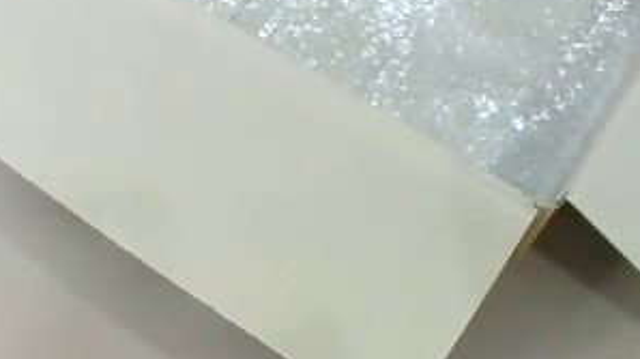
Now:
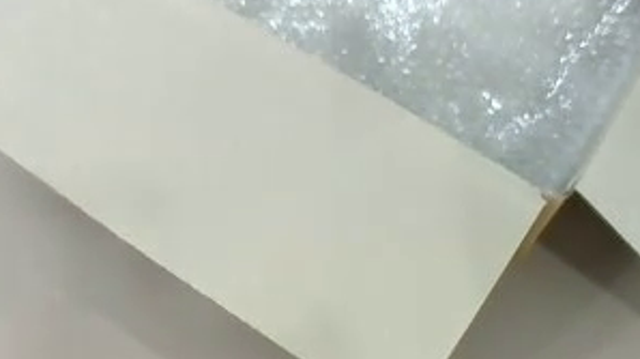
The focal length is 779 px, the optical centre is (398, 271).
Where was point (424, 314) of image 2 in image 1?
[419, 319]
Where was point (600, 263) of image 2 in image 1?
[592, 267]
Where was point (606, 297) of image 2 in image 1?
[599, 300]
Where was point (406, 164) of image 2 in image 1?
[402, 168]
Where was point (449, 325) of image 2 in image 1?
[445, 330]
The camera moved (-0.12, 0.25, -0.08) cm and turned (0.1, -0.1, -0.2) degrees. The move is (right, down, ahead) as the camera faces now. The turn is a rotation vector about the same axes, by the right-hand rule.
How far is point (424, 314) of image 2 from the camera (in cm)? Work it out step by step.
Match in image 1: (419, 319)
Lens distortion: small
With the camera's turn undone = (419, 319) rotated by (-0.1, 0.1, 0.2) degrees = (420, 320)
Disparity in y = 320 - 314 = 6 px, too small to triangulate
Estimated depth ≈ 35.3 cm
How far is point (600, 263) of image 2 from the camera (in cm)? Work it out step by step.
Match in image 1: (592, 267)
Lens distortion: small
With the camera's turn undone = (592, 267) rotated by (-0.1, 0.1, 0.2) degrees = (593, 269)
Disparity in x = 593 - 600 = -7 px, too small to triangulate
Estimated depth ≈ 43.6 cm
